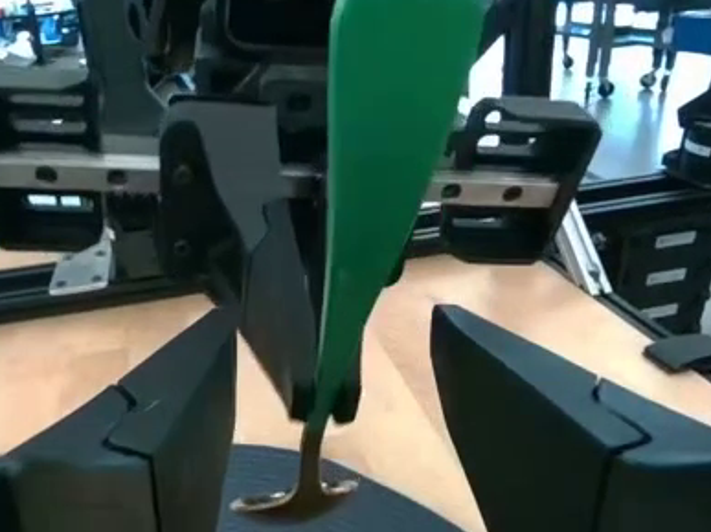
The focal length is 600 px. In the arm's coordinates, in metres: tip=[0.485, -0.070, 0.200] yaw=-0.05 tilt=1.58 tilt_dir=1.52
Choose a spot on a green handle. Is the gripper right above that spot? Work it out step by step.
Green handle: pixel (390, 125)
Going straight down, the gripper lands at: (332, 371)
Offset right in the image ≈ 0.007 m
Offset up in the image ≈ -0.025 m (measured parallel to the ground, though from here the point appears above the landing spot)
Image right, in the arm's axes = (cos(yaw), sin(yaw)) = (cos(-0.05), sin(-0.05)) = (0.999, -0.050)
Image up, in the arm's axes = (-sin(yaw), cos(yaw)) = (0.050, 0.999)
Move = offset right × image right + offset up × image up = 0.007 × (0.999, -0.050) + (-0.025) × (0.050, 0.999) = (0.006, -0.025) m
New position = tip + move = (0.485, -0.070) + (0.006, -0.025) = (0.491, -0.095) m
Length of the move = √(0.006² + (-0.025)²) = 0.026 m
Lined up (within 0.02 m)? 0.026 ≥ 0.02, so no
